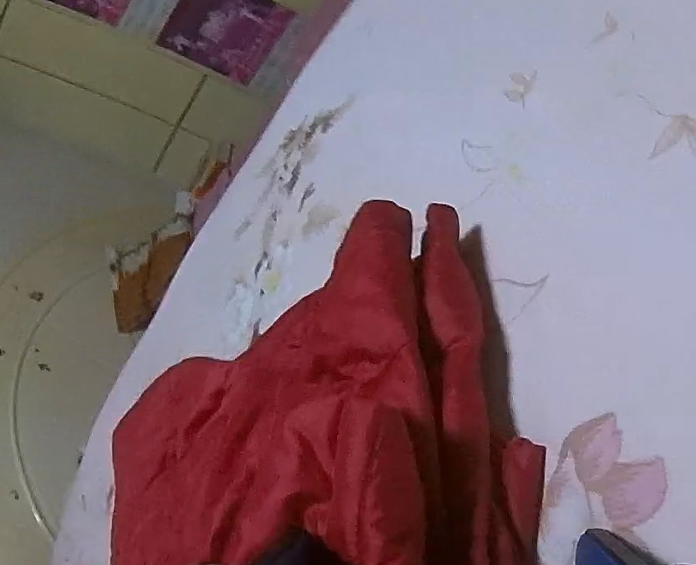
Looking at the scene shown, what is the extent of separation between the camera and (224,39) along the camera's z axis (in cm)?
235.9

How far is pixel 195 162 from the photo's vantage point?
2.704 metres

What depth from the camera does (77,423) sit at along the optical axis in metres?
1.731

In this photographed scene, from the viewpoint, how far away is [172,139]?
8.589ft

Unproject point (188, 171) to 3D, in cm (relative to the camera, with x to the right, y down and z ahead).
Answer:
(-72.7, -51.2, 272.0)

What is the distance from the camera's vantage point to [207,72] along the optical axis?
8.027ft

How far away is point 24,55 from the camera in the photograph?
2231 mm

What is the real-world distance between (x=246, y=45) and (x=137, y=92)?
49.8 cm

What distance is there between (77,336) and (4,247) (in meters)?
0.457

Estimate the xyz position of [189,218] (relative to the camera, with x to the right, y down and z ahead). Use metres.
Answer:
(-0.562, -0.237, 2.138)

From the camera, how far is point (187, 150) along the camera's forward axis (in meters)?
2.667

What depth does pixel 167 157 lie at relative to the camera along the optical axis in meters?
2.672

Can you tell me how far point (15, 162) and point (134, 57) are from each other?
63.0cm

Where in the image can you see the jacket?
(363,416)

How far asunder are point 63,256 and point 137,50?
886 mm

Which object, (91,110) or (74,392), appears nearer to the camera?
(74,392)

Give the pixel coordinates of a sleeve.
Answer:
(446,285)
